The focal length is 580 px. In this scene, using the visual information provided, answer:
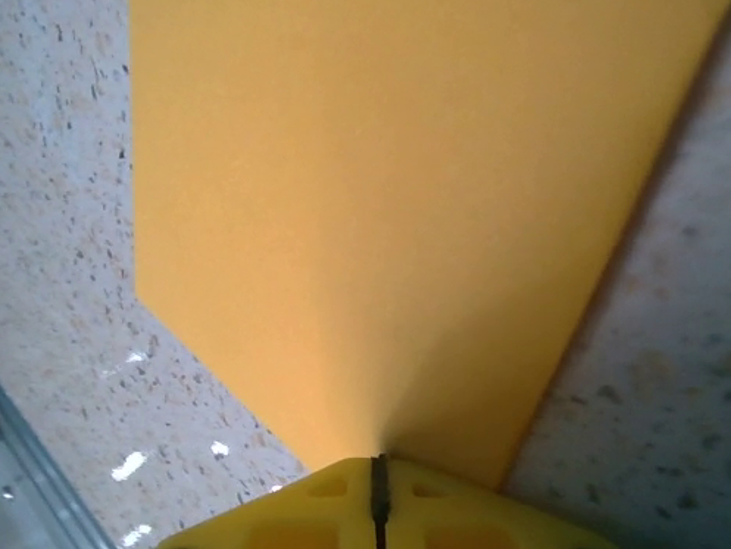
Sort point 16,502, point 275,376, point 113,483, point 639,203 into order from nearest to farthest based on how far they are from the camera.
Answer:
point 639,203, point 275,376, point 113,483, point 16,502

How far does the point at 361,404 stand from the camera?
0.310ft

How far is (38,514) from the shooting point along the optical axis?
0.32 meters

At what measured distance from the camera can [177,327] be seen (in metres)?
0.13

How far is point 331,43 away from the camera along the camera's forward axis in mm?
77

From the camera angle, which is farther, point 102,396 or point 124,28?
point 102,396

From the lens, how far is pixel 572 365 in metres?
0.07

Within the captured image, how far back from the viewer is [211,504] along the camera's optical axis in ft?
0.50

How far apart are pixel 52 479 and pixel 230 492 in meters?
0.19

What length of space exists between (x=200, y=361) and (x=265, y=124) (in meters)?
0.06

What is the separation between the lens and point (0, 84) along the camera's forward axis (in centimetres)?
16.5

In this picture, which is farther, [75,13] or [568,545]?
[75,13]

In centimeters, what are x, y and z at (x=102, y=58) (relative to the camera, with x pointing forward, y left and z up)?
(12.0, 5.5, 4.5)

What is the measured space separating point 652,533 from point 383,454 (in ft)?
0.14

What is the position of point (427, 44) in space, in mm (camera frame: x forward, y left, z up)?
(66, -7, 27)

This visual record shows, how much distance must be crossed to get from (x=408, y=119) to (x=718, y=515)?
0.06 meters

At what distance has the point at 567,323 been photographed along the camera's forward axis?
0.07 m

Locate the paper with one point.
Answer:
(400, 167)
